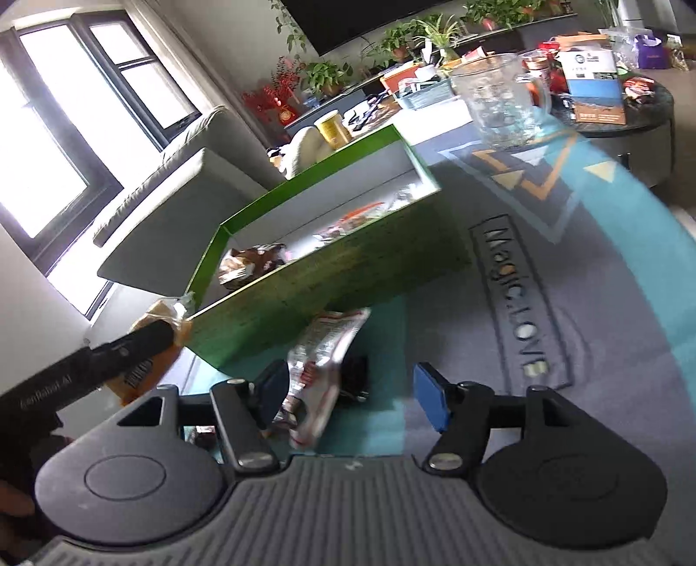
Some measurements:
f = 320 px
Which is nearer in depth, the teal mat near (378,418) or the spot at (450,261)?
Answer:
The closer one is the teal mat near (378,418).
Quick check: how far is the white-and-red snack packet near (324,365) from the cake pack near (164,362)? (Unit: m) No need to be exact.
Answer:
Best guess: 0.10 m.
dist the spot at (407,417) to the teal mat near (378,418)? (Unit: m) No need to be exact.
Answer:
Around 0.02 m, point to point.
Camera distance of the spot at (118,87)? (Unit: m) No need to be exact.
Answer:
Approximately 1.34 m.
Tell me by how much the spot at (262,320) is farther from the camera than the cake pack near (164,362). (Unit: m) No need to be exact.
Answer:
Around 0.09 m, I think.
Which lies at the greater depth: the spot at (622,227) or the spot at (129,419)?
Answer:
The farther one is the spot at (622,227).
Is the spot at (322,163) set back farther from the camera than the spot at (407,417)? Answer yes or no.
Answer:
Yes
quick q: the white-and-red snack packet near (324,365) under 0.08 m from the cam? Answer yes or no.
Answer:
No
